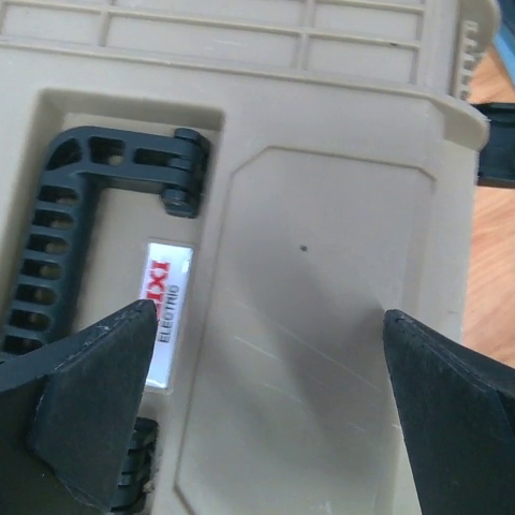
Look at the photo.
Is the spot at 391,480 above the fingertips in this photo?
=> No.
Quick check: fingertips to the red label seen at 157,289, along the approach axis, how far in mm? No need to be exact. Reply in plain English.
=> The remaining forward travel before the fingers are even with the red label seen at 157,289 is 21 mm.
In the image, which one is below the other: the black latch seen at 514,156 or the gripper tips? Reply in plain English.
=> In the image, the gripper tips are below the black latch seen at 514,156.
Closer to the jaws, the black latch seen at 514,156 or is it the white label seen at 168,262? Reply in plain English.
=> Looking at the black latch seen at 514,156 and the white label seen at 168,262, the one closer to the robot's fingers is the white label.
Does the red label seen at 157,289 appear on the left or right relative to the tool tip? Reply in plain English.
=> To reach the red label seen at 157,289, the hand has to go left.
